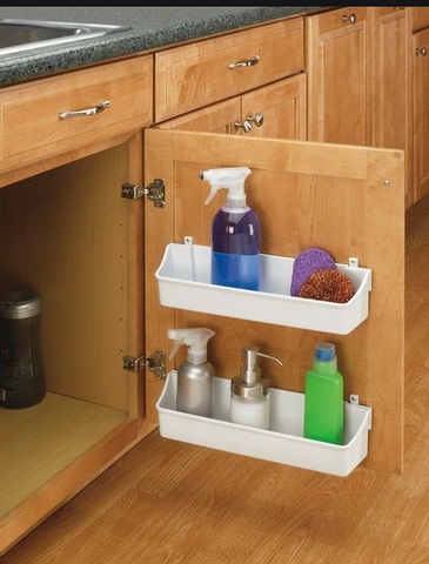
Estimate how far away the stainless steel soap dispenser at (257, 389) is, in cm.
290.0
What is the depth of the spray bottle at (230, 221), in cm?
284.2
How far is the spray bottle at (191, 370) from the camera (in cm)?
295.5
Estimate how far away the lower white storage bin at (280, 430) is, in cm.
288.4
